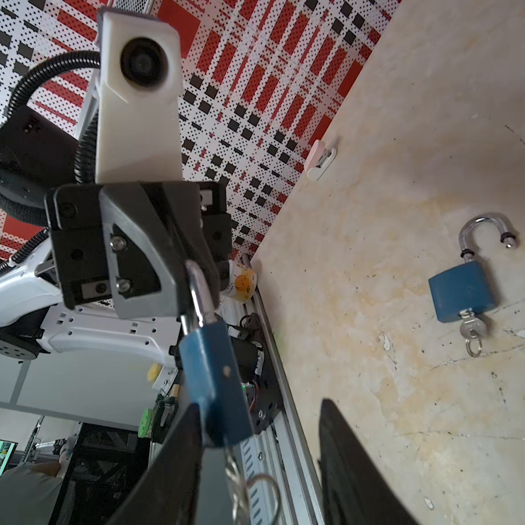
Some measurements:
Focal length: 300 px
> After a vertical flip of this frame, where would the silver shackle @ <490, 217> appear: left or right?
right
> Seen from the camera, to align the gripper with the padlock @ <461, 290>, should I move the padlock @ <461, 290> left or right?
left
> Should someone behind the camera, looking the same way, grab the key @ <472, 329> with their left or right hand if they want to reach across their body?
left
